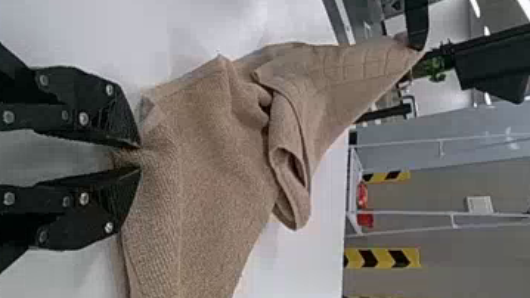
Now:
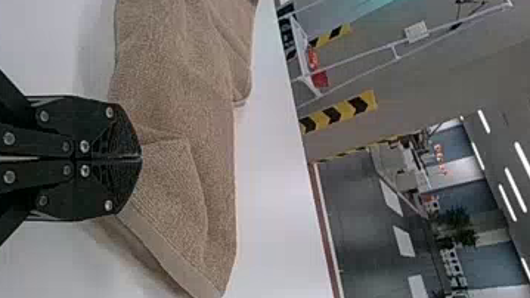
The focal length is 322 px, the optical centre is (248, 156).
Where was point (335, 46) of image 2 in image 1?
[390, 190]
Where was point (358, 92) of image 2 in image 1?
[402, 245]
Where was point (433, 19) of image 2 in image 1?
[501, 199]
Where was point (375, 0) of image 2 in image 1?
[442, 159]
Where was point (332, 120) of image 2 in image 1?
[367, 264]
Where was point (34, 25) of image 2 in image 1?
out of view
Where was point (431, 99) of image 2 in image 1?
[484, 281]
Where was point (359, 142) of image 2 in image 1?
[390, 294]
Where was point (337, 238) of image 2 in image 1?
out of view
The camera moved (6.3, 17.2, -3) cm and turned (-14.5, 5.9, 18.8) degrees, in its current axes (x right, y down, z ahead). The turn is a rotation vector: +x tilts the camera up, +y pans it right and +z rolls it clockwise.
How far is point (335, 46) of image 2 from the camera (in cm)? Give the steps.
Match in image 1: (390, 190)
Lens distortion: small
Corrected for the turn = (390, 190) rotated by (14.5, -5.9, -18.8) degrees = (345, 68)
Parallax in y = 68 − 46 = 22 px
Pixels from centre = 68 − 156 = -88 px
Depth = (focal length × move down − pixels from centre × move ahead) / parallax = (322 × 17.2 − (-88) × (-3)) / 22 = (5538.4 − 264) / 22 = 5274.4 / 22 = 239.7 cm
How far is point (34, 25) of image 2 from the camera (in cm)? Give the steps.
Match in image 1: out of view, so can't triangulate
Depth ≈ 22.9 cm
